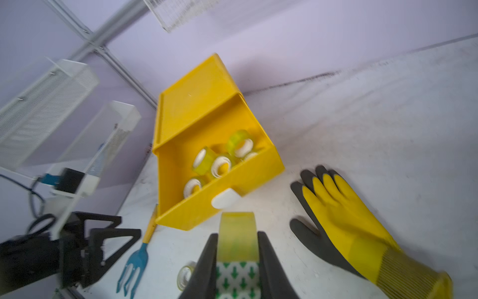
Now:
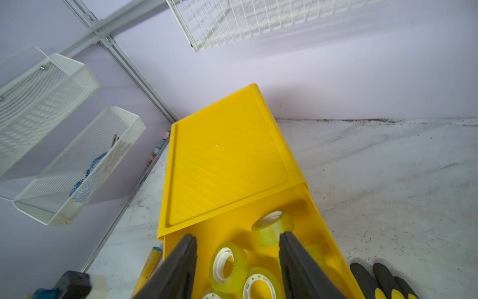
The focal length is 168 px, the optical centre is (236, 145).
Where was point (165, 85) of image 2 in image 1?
[153, 81]
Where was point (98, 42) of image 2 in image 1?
[94, 50]
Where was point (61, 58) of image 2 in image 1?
[66, 63]
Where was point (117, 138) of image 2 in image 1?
[117, 126]
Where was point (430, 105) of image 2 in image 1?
[353, 53]
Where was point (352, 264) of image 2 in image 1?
[302, 171]
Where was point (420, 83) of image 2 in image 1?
[340, 37]
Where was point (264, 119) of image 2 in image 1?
[219, 70]
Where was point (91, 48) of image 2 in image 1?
[88, 57]
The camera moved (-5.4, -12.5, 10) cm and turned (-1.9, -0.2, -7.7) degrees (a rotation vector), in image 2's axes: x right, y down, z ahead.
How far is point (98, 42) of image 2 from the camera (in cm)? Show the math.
Same point in image 1: (94, 50)
Lens distortion: small, but non-square pixels can throw off triangulation
Depth by eye ≈ 55.1 cm
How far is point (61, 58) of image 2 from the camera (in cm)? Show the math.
Same point in image 1: (66, 63)
Lens distortion: small, but non-square pixels can throw off triangulation
Depth by eye ≈ 42.2 cm
